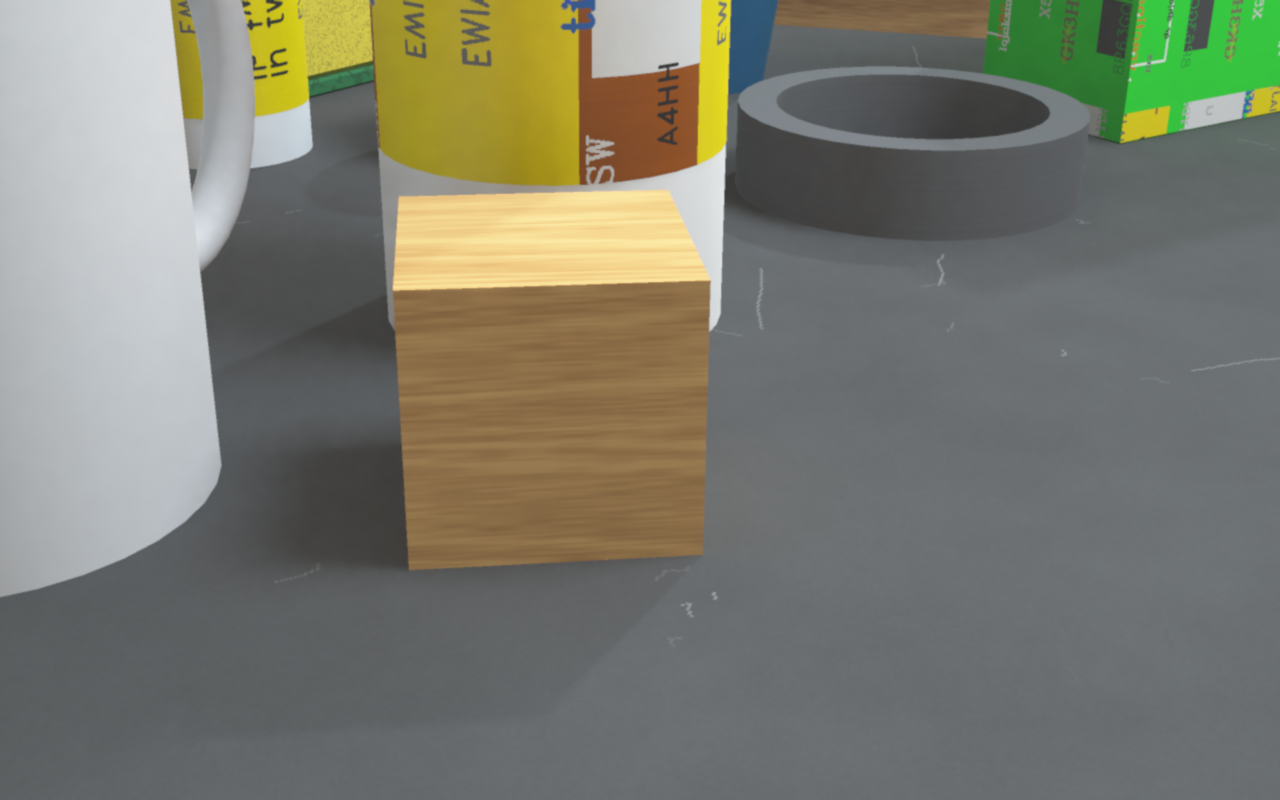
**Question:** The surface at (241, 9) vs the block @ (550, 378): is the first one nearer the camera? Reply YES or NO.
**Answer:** NO

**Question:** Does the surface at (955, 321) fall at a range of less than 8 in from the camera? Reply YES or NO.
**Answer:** NO

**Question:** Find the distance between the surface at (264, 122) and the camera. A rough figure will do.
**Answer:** about 18 in

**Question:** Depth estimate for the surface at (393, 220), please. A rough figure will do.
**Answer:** about 13 in

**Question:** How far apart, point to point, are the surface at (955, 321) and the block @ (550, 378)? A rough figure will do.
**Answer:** about 6 in

